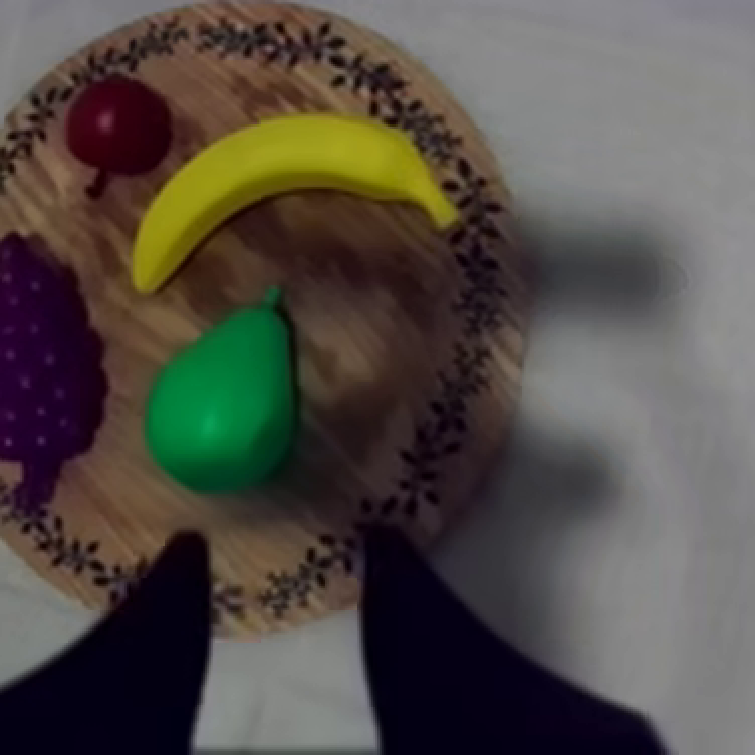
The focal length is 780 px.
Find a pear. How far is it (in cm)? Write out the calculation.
Pixel: (219, 418)
Opposite edges: (212, 327), (227, 491)
Span in the image = sqrt((227 - 212)**2 + (491 - 327)**2) = 165 px
Physical span ~ 6.6 cm
Depth = focal length * physical span / span in the image = 780 * 6.6 / 165 = 31.2 cm
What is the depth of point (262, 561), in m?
0.338
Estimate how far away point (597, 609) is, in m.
0.309
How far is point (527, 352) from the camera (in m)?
0.321
